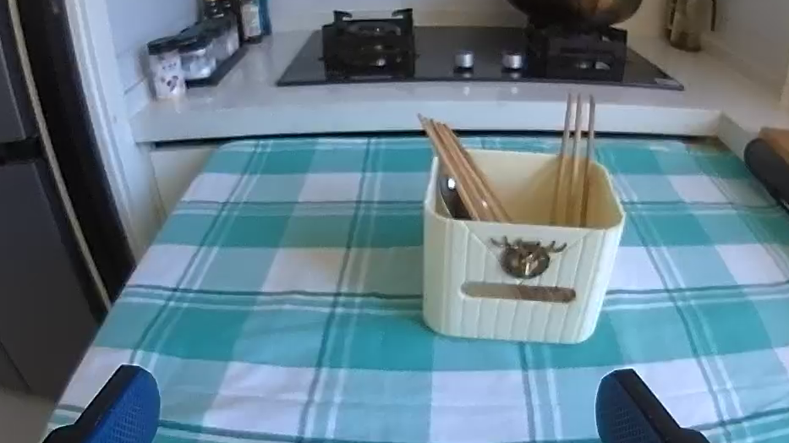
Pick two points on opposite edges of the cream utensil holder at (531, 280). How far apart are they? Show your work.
Actual size ≈ 15.6 cm
Opposite edges: (423, 240), (616, 253)
Size in the image = √((616 − 423)² + (253 − 240)²) = 193 px
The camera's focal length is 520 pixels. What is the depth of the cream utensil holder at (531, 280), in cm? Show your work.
Distance from the camera = focal length × actual size / size in the image = 520 × 15.6 / 193 = 42.0 cm
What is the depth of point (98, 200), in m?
0.838
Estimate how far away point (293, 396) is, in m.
0.410
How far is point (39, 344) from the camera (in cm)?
109.0
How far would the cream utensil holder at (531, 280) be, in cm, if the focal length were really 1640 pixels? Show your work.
Distance from the camera = focal length × actual size / size in the image = 1640 × 15.6 / 193 = 132.6 cm
